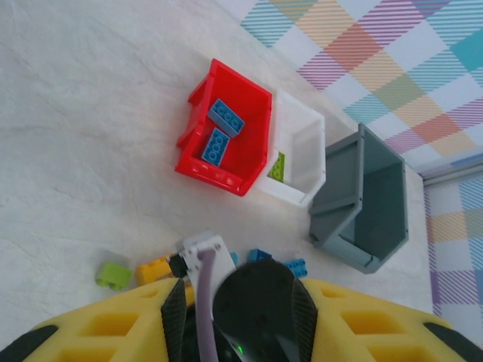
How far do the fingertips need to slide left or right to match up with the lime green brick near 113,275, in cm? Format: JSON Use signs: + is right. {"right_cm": -13.9}
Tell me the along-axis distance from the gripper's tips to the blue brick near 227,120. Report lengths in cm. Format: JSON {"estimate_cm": 43.0}
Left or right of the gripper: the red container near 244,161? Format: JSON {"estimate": "right"}
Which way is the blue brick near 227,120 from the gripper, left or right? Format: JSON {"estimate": "left"}
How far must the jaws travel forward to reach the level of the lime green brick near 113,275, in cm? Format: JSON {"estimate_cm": 18.3}
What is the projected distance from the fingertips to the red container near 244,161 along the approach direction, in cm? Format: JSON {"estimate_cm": 38.9}
